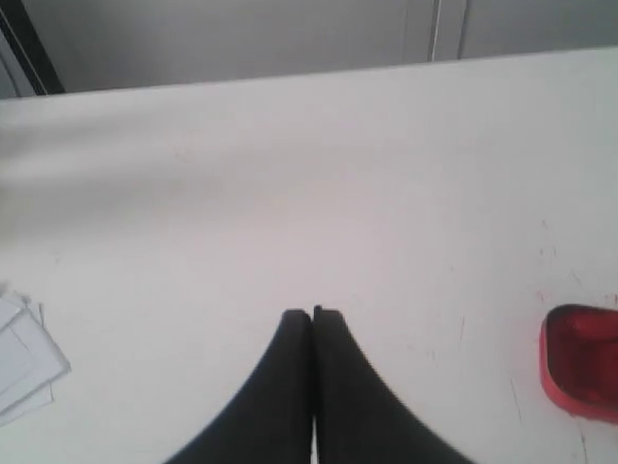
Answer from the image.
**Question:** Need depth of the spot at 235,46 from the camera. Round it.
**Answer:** 102 cm

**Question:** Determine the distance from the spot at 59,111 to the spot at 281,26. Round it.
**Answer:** 49 cm

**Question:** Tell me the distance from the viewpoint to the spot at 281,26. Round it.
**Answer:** 99 cm

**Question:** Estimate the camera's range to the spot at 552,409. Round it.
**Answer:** 38 cm

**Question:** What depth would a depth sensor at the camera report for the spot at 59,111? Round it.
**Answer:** 66 cm

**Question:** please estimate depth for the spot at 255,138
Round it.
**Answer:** 60 cm

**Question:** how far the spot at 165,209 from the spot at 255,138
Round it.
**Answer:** 14 cm

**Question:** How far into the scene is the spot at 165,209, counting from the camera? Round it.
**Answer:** 54 cm

